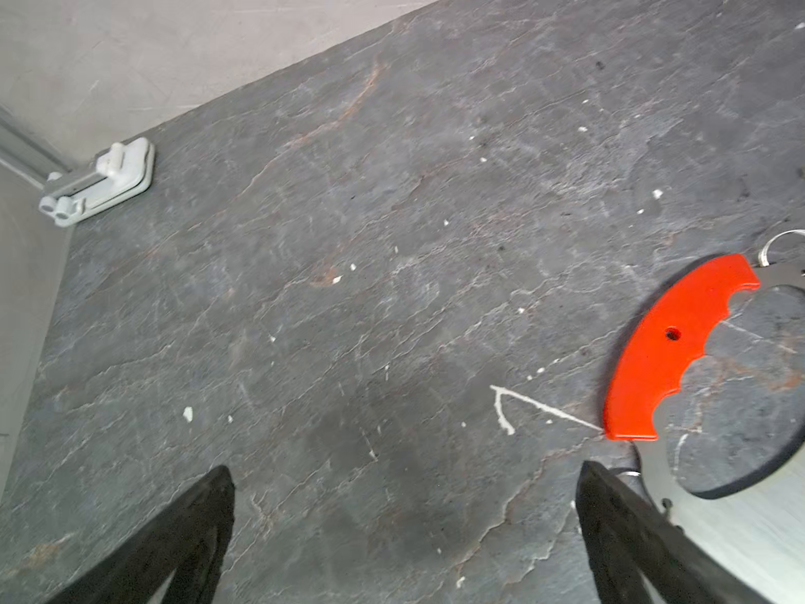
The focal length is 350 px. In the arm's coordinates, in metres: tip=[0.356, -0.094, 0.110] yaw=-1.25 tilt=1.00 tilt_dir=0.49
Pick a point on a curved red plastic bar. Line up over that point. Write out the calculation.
Curved red plastic bar: at (671, 332)
Where the gripper would land: (451, 494)
Gap right in the image ≈ 0.123 m
Gap up in the image ≈ 0.069 m
Image right, in the arm's axes = (cos(yaw), sin(yaw)) = (cos(-1.25), sin(-1.25)) = (0.315, -0.949)
Image up, in the arm's axes = (-sin(yaw), cos(yaw)) = (0.949, 0.315)
Move = gap right × image right + gap up × image up = 0.123 × (0.315, -0.949) + 0.069 × (0.949, 0.315) = (0.104, -0.095) m
Target = tip + move = (0.356, -0.094) + (0.104, -0.095) = (0.460, -0.189) m
Distance to move = √(0.104² + (-0.095)²) = 0.141 m
Lined up before the move (within 0.02 m)? 0.141 ≥ 0.02, so no
